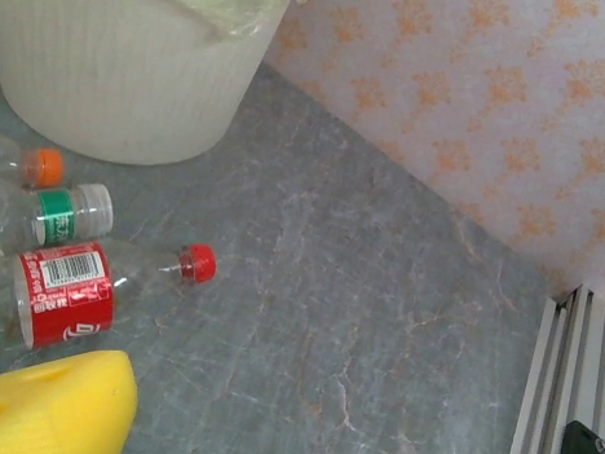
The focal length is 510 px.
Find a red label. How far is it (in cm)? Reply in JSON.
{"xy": [66, 277], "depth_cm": 31.5}
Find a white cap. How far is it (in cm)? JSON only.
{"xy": [95, 217], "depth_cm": 37.9}
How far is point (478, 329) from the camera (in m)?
0.536
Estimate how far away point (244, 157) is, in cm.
55.2
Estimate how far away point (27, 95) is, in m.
0.427
